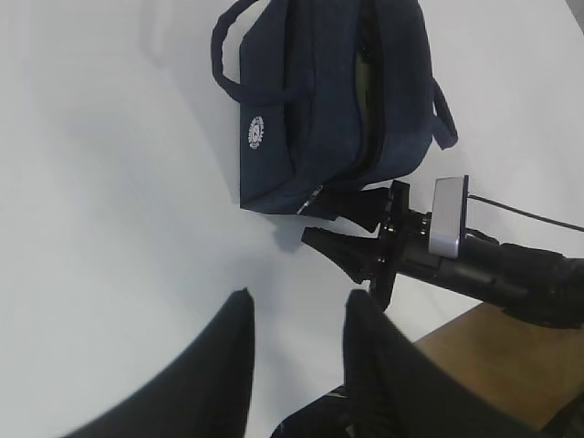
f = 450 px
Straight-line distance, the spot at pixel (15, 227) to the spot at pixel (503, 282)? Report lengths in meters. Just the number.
0.428
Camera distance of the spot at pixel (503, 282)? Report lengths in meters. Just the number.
0.334
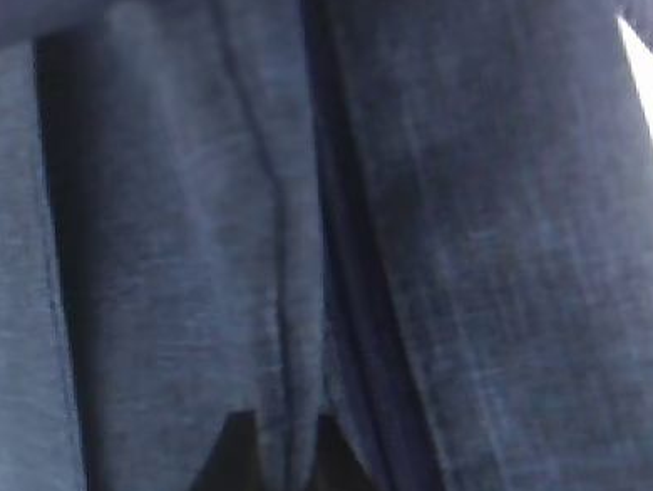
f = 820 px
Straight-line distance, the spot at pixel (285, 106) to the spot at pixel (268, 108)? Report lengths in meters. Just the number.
0.002
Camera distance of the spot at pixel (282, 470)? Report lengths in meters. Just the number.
0.101
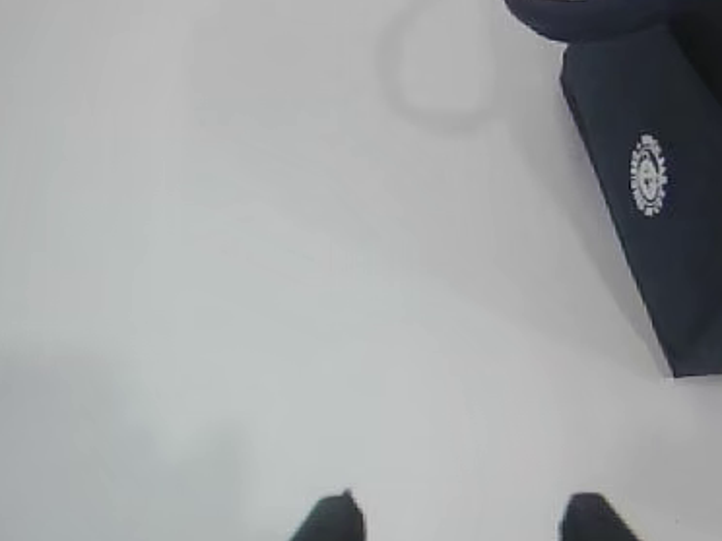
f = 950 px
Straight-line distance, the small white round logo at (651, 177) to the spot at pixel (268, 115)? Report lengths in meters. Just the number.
0.224
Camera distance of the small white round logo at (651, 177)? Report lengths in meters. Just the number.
0.415
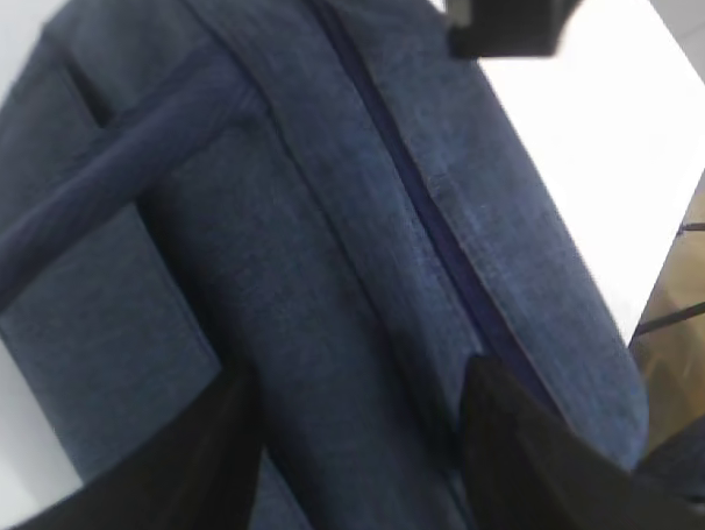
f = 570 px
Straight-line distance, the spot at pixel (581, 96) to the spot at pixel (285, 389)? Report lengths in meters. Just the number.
0.514
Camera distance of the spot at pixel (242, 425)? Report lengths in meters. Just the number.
0.100
